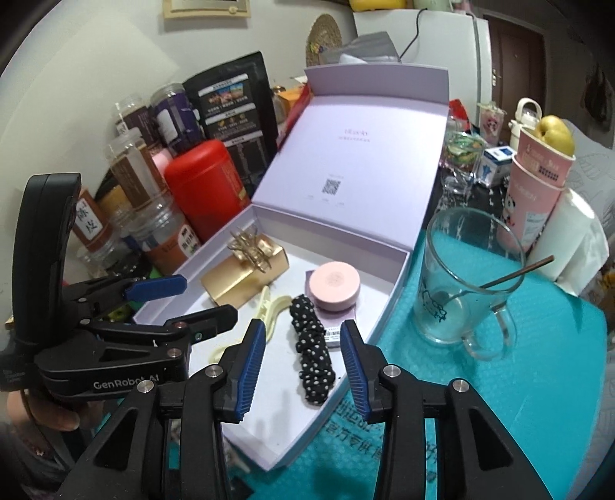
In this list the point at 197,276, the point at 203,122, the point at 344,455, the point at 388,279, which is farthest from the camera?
the point at 203,122

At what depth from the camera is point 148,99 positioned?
277mm

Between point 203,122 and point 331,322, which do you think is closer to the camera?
point 331,322

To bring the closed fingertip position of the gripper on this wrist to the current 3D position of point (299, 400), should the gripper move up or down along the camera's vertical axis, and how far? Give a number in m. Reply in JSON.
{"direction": "down", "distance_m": 0.089}

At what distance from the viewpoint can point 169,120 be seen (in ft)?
0.857

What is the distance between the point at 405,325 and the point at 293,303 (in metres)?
0.118

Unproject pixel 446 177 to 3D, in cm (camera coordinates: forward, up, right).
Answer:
(38.0, 16.5, 28.1)

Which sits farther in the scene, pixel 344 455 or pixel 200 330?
pixel 344 455

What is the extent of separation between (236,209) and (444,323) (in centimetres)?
29.4

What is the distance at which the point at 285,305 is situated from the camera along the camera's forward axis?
257 mm

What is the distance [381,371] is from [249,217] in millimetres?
288

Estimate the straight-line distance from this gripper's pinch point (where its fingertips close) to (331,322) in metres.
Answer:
0.097

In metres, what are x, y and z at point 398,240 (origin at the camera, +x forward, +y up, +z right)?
(0.216, 0.021, 0.092)

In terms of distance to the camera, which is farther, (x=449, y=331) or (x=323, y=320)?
(x=323, y=320)

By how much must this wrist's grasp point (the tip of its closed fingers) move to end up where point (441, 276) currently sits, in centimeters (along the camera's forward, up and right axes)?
(1.1, 2.7, 9.2)

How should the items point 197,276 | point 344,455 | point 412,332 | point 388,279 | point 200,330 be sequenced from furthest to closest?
point 197,276
point 388,279
point 412,332
point 344,455
point 200,330

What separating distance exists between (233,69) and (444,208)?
1.341 ft

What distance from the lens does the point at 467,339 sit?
0.169 meters

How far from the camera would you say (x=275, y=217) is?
12.15 inches

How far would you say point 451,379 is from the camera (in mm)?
171

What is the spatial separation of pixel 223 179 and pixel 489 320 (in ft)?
1.214

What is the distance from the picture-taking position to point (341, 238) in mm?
257

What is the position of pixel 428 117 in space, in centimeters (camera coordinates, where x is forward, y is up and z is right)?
(23.0, 18.6, 16.0)

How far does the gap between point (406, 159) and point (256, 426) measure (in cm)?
31.7

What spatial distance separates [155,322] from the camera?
243 millimetres

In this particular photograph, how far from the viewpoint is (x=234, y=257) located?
0.276 meters

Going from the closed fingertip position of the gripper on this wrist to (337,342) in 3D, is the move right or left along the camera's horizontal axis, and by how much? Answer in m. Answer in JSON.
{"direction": "right", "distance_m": 0.031}
